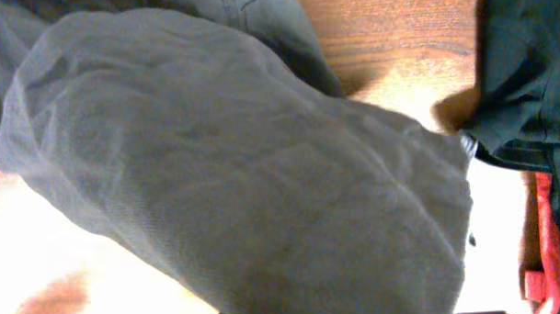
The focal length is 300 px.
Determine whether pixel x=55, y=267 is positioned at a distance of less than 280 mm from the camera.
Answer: Nope.
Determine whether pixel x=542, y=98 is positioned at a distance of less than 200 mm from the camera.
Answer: Nope.
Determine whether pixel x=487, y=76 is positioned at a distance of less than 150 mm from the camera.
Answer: Nope.
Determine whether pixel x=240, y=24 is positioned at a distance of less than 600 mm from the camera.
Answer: Yep.
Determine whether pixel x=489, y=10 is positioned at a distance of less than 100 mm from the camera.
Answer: Nope.
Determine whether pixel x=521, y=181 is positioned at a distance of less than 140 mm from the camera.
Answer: Nope.
